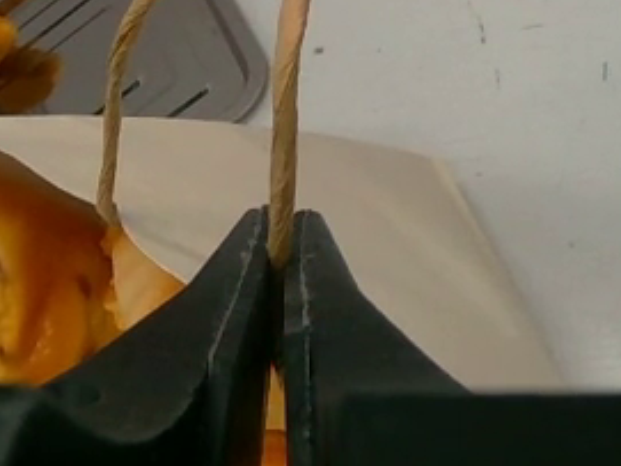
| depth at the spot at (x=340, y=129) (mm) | 574 |
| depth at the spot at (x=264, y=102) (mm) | 601 |
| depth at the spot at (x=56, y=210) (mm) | 343 |
